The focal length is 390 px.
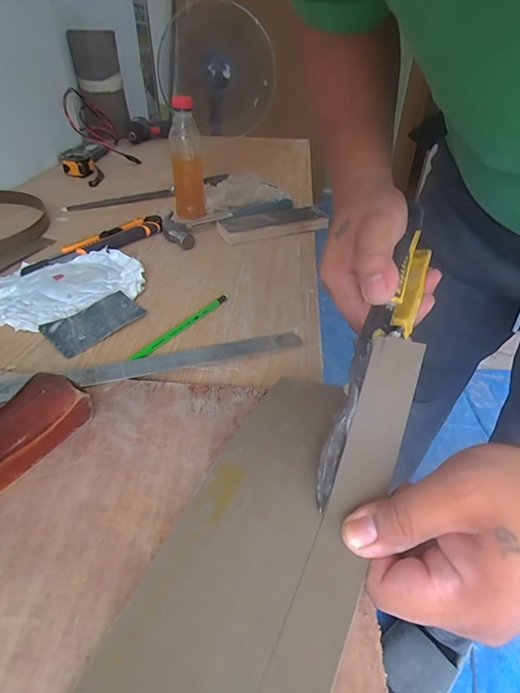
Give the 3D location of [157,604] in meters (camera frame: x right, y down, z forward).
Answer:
(-0.051, 0.129, 0.198)

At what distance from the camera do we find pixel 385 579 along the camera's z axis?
7.19 inches

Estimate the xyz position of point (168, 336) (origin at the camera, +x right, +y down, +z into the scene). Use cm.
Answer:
(-9.6, -1.0, 41.2)

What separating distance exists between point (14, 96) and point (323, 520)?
2.719 ft

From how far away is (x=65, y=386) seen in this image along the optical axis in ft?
0.97

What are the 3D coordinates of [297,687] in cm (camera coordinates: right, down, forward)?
(1.6, 14.4, 16.6)

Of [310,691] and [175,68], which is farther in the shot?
[175,68]

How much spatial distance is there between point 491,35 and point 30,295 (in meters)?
0.47

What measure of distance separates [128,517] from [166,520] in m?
0.02

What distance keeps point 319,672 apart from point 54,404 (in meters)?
0.23

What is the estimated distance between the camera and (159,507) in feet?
0.84

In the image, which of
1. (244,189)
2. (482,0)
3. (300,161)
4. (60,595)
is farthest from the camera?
(300,161)

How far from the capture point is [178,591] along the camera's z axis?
0.20 meters

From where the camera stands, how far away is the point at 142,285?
0.48 m

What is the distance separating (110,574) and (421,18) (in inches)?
14.61

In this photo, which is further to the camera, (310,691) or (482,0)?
(482,0)

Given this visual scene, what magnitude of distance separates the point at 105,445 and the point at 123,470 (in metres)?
0.03

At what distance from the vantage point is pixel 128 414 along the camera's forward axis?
321mm

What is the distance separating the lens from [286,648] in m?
0.18

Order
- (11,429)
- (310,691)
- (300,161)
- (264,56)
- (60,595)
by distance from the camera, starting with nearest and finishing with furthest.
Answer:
1. (310,691)
2. (60,595)
3. (11,429)
4. (300,161)
5. (264,56)

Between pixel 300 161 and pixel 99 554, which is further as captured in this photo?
pixel 300 161

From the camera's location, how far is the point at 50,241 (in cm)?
60.1

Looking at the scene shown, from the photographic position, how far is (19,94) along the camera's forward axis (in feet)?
2.28
